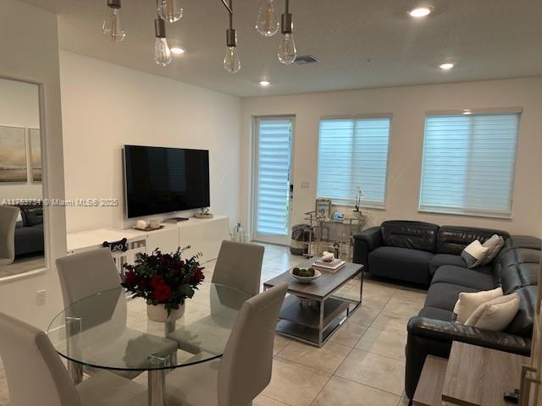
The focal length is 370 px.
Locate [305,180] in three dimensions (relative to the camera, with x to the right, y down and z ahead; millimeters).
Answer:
(591, -387, 6293)

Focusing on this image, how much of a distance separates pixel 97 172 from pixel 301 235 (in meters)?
3.26

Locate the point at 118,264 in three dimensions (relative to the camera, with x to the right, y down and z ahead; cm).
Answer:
(-168, 68, 402)

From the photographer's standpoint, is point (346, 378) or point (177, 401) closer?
point (177, 401)

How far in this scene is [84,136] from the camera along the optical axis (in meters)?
4.09

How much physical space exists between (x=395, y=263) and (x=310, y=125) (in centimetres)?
271

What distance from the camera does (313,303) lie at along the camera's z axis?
3670mm

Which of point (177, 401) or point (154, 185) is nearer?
point (177, 401)

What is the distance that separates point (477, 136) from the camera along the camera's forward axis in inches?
195

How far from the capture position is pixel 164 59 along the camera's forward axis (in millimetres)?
1884

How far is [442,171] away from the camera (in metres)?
5.21

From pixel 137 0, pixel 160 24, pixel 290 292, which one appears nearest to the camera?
pixel 160 24

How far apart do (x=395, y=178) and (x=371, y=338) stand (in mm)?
2864

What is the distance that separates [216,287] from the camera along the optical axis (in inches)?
107

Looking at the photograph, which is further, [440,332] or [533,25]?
[533,25]

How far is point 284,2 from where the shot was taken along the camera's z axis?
262 cm

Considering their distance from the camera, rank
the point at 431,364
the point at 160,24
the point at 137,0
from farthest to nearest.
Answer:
the point at 137,0
the point at 431,364
the point at 160,24

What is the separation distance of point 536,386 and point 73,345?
6.52ft

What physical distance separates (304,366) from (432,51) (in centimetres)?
318

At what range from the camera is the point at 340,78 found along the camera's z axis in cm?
491

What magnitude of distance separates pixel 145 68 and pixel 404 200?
403 cm

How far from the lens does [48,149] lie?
119 inches

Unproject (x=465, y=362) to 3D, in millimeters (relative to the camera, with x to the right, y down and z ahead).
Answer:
(887, 729, 1666)
